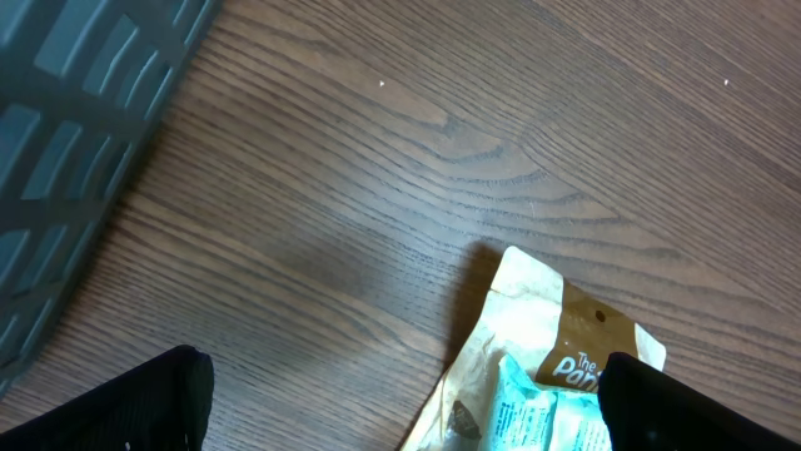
How far left/right, up/down and in/out from the fingertips is the small teal tissue packet? Round it.
Answer: 7 centimetres right; 10 centimetres down; 7 centimetres forward
How far apart sideways are the gripper tips and the snack pouch at pixel 546,325, and in what direction? Round it.
Answer: 8 centimetres right
find the forward offset of the snack pouch at pixel 546,325 from the fingertips along the tool axis
Round it.
Answer: 10 centimetres
